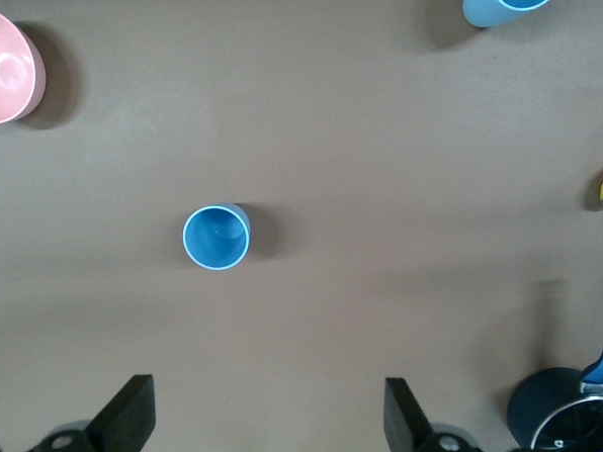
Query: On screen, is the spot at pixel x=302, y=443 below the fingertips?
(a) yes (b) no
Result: (a)
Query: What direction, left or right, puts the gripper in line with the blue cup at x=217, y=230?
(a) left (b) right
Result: (a)
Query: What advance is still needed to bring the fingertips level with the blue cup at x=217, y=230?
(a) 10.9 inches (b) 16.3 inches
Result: (b)
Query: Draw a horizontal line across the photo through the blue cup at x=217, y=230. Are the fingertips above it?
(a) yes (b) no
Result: (b)
